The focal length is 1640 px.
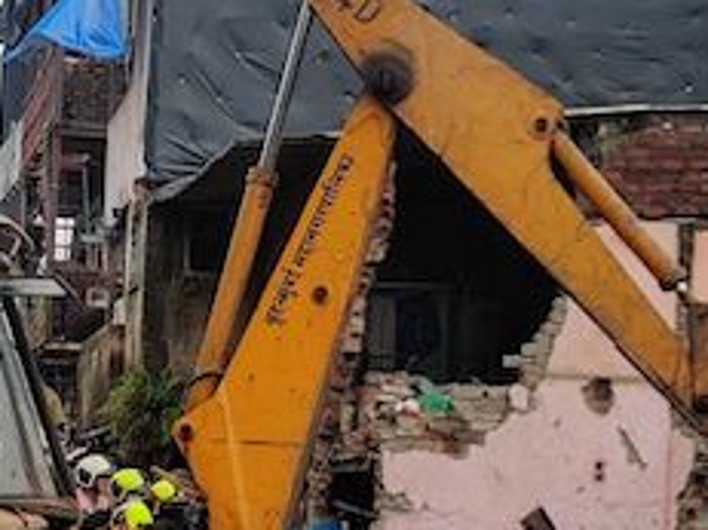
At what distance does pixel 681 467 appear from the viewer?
13543mm

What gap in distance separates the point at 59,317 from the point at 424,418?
8903mm

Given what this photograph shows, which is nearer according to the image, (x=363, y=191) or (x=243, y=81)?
(x=363, y=191)

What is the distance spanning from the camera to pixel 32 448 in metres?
6.61

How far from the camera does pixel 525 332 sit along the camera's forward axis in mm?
16043

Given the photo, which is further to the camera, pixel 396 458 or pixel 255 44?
pixel 255 44

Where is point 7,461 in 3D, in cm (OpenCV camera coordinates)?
(-139, 79, 654)

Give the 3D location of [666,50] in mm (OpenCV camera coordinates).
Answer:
(3418, -2388, 18906)

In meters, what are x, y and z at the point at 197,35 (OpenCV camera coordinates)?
(-1.66, -2.46, 17.51)

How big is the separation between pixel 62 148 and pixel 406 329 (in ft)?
30.5

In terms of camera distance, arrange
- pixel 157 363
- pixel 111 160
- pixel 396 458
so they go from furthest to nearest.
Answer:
pixel 111 160
pixel 157 363
pixel 396 458

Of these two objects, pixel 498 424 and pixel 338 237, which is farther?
pixel 498 424

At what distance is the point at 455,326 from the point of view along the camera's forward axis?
15901 mm

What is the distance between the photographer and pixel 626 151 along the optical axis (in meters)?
13.8

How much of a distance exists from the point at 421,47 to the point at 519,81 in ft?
1.57

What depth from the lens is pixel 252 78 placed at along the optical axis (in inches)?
695

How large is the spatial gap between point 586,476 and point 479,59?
6.40m

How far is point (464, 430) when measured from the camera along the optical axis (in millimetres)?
13292

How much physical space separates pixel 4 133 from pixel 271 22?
45.8 feet

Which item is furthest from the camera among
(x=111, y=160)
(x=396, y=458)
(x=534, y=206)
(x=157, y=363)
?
(x=111, y=160)

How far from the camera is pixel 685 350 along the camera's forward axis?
24.5ft

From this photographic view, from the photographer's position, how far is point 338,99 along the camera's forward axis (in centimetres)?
1746

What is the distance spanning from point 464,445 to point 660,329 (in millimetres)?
5847
